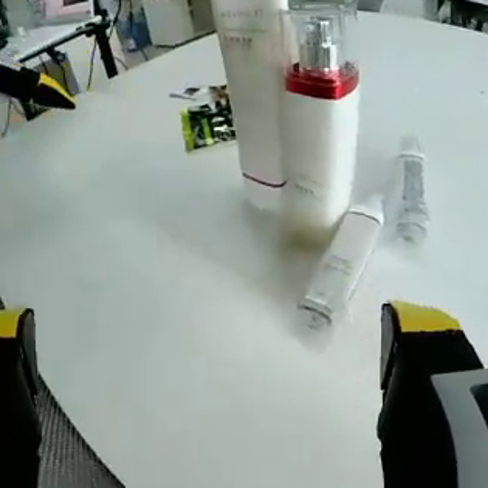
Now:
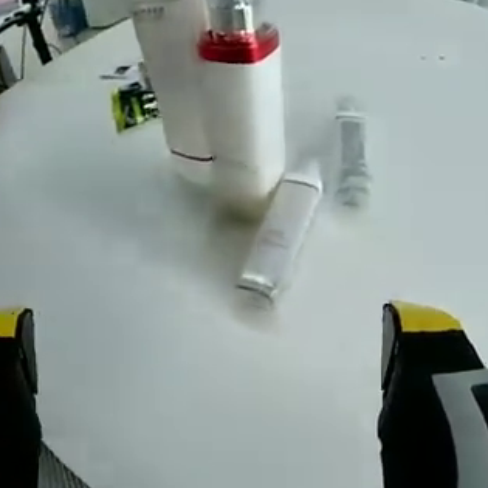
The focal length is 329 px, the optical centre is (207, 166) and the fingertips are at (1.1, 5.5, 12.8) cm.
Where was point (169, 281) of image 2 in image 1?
[231, 296]
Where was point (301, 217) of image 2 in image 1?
[363, 247]
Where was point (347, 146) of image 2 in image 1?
[408, 184]
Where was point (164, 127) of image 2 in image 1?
[240, 151]
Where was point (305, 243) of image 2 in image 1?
[364, 271]
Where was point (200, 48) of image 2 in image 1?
[286, 81]
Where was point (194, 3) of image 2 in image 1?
[282, 37]
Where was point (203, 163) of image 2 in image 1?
[274, 189]
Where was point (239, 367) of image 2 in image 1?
[292, 383]
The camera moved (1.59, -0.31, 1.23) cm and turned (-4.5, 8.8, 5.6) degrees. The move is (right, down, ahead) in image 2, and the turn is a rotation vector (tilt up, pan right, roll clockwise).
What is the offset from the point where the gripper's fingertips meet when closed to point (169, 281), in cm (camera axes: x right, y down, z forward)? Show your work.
Match in image 1: (231, 296)
Lens distortion: too large to triangulate
Depth by eye: about 20.7 cm
Right of the camera: about -2.5 cm
Down from the camera: about 7.6 cm
Offset = (right, down, depth) - fingertips = (-2.5, 7.6, 20.7) - (1.1, 5.5, 12.8) = (-3.6, 2.1, 7.9) cm
Between the fingers? no
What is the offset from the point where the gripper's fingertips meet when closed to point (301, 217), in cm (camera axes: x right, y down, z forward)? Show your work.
Match in image 1: (363, 247)
Lens distortion: too large to triangulate
Depth by eye: about 19.7 cm
Right of the camera: about 5.8 cm
Down from the camera: about 3.2 cm
Offset = (right, down, depth) - fingertips = (5.8, 3.2, 19.7) - (1.1, 5.5, 12.8) = (4.7, -2.3, 6.9) cm
Between the fingers? no
